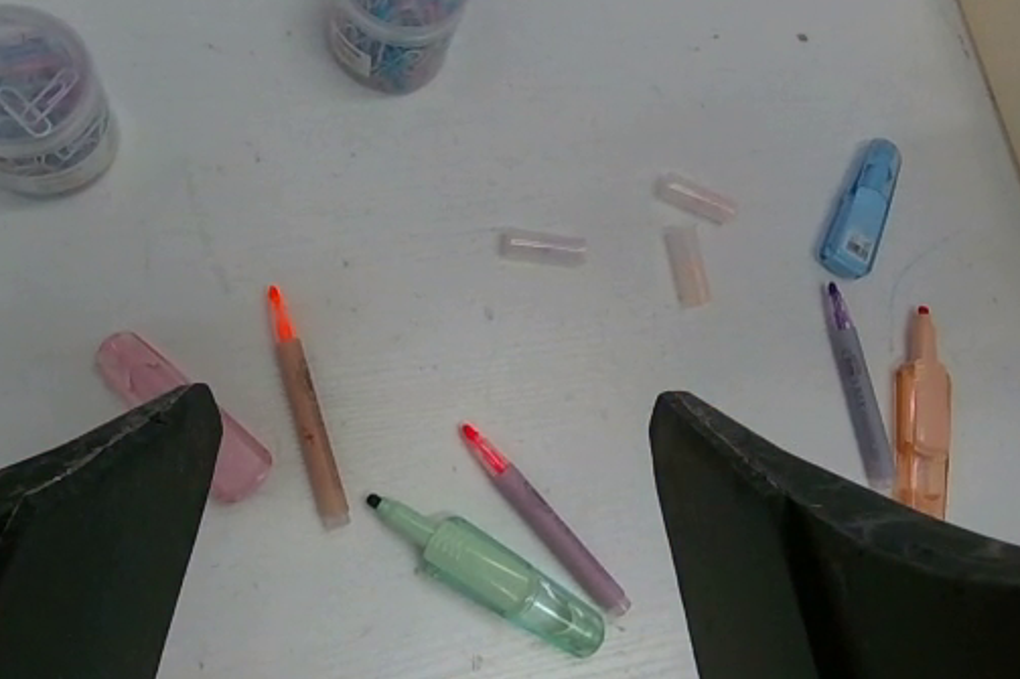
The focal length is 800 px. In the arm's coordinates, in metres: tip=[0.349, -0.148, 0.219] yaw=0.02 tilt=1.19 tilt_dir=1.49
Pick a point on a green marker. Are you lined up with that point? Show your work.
Green marker: pixel (459, 554)
Where the gripper would land, going straight down: (336, 490)
Offset right in the image ≈ 0.052 m
Offset up in the image ≈ -0.025 m
Image right, in the arm's axes = (cos(yaw), sin(yaw)) = (cos(0.02), sin(0.02)) = (1.000, 0.020)
Image up, in the arm's axes = (-sin(yaw), cos(yaw)) = (-0.020, 1.000)
Move = offset right × image right + offset up × image up = 0.052 × (1.000, 0.020) + (-0.025) × (-0.020, 1.000) = (0.052, -0.024) m
Target = tip + move = (0.349, -0.148) + (0.052, -0.024) = (0.401, -0.172) m
Length of the move = √(0.052² + (-0.024)²) = 0.057 m
Lined up (within 0.02 m)? 0.057 ≥ 0.02, so no
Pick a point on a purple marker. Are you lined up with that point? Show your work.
Purple marker: pixel (552, 532)
Where the gripper would land, going straight down: (336, 490)
Offset right in the image ≈ 0.094 m
Offset up in the image ≈ -0.015 m
Image right, in the arm's axes = (cos(yaw), sin(yaw)) = (cos(0.02), sin(0.02)) = (1.000, 0.020)
Image up, in the arm's axes = (-sin(yaw), cos(yaw)) = (-0.020, 1.000)
Move = offset right × image right + offset up × image up = 0.094 × (1.000, 0.020) + (-0.015) × (-0.020, 1.000) = (0.094, -0.013) m
Target = tip + move = (0.349, -0.148) + (0.094, -0.013) = (0.443, -0.161) m
Length of the move = √(0.094² + (-0.013)²) = 0.095 m
Lined up (within 0.02 m)? 0.095 ≥ 0.02, so no
